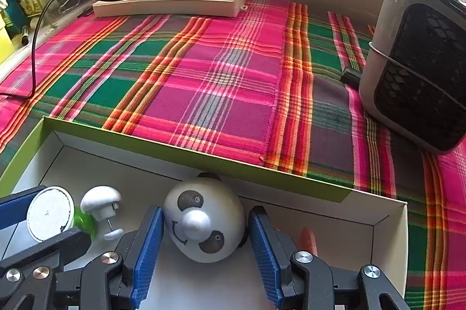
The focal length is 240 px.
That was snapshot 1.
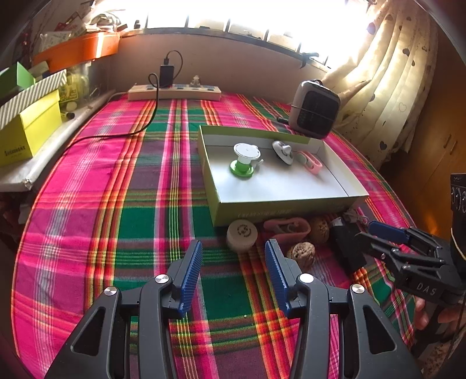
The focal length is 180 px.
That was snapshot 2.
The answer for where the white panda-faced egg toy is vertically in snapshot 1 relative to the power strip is down.
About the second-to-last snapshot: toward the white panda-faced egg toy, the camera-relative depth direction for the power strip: closer
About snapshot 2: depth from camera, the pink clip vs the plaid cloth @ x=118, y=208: farther
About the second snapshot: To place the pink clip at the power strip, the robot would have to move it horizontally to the left in the image.
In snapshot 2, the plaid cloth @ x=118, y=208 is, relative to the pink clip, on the left.
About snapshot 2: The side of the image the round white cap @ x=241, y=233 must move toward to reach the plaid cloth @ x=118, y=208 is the left.
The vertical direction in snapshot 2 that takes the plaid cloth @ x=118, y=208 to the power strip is up.
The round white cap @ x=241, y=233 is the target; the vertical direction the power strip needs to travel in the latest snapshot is down.
